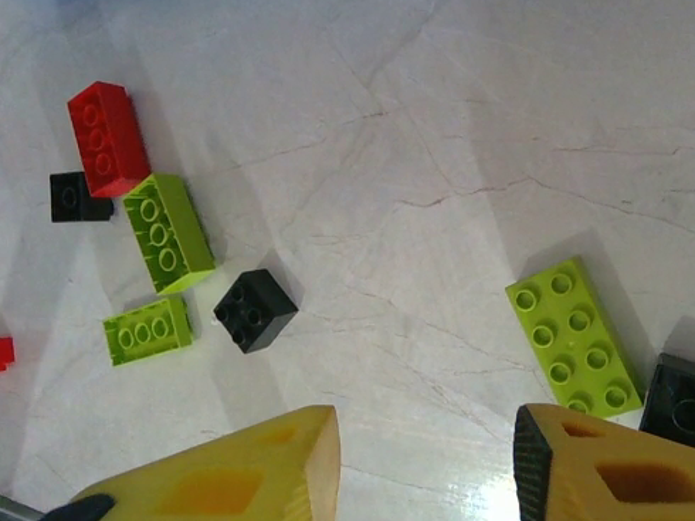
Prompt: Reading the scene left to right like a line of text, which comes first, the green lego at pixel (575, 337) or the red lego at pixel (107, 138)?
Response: The red lego.

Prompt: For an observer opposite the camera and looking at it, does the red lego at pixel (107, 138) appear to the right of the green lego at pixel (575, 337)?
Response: Yes.

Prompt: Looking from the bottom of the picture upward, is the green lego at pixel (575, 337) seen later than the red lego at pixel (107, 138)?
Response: No.

